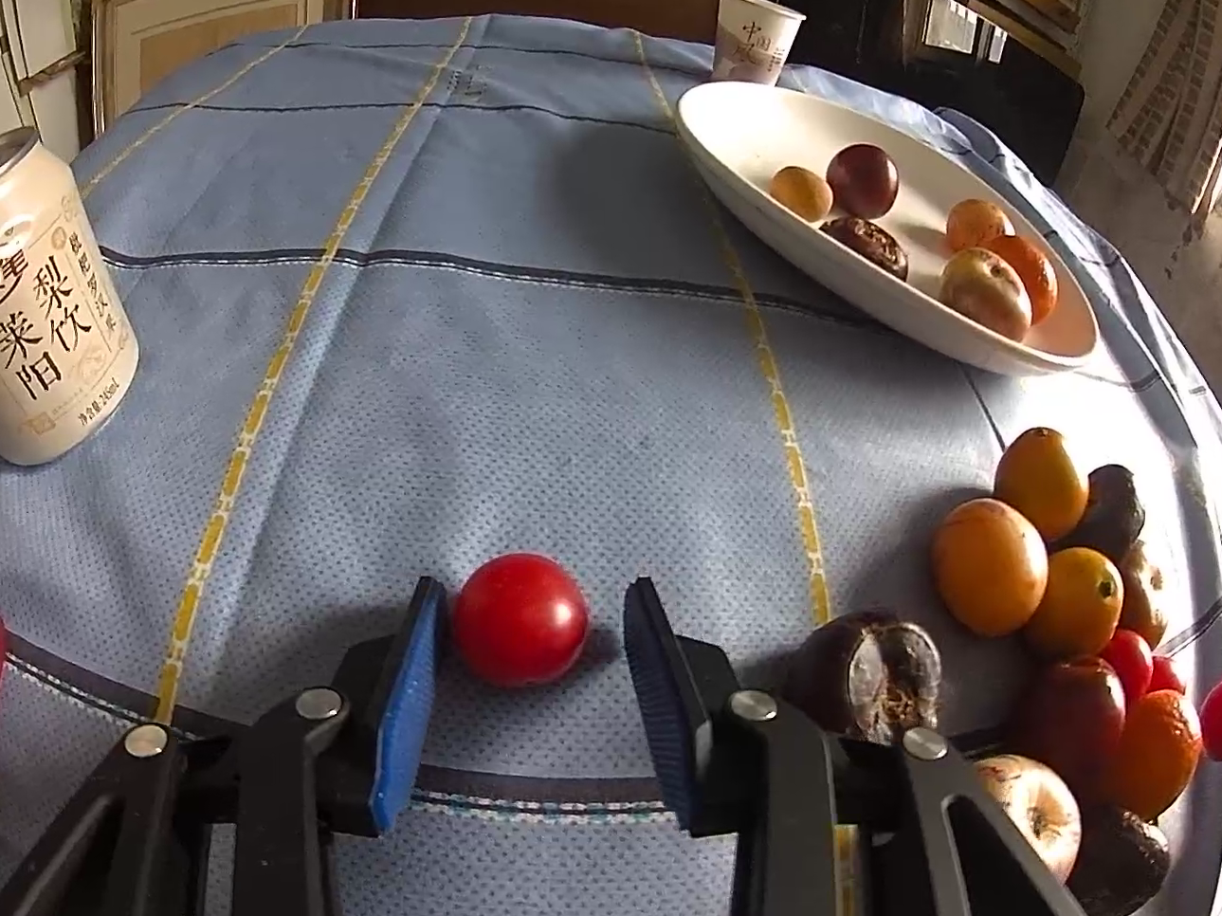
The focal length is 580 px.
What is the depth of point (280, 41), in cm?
39.6
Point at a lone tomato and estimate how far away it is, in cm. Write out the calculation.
Pixel: (521, 617)
Opposite edges: (451, 620), (590, 620)
Span in pixels = 590 - 451 = 139 px
Physical span ≈ 2.8 cm
Depth = focal length · physical span / span in pixels = 580 · 2.8 / 139 = 11.7 cm
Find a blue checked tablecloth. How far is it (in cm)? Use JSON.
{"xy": [543, 359], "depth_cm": 17.7}
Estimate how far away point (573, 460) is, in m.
0.156
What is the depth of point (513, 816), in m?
0.102
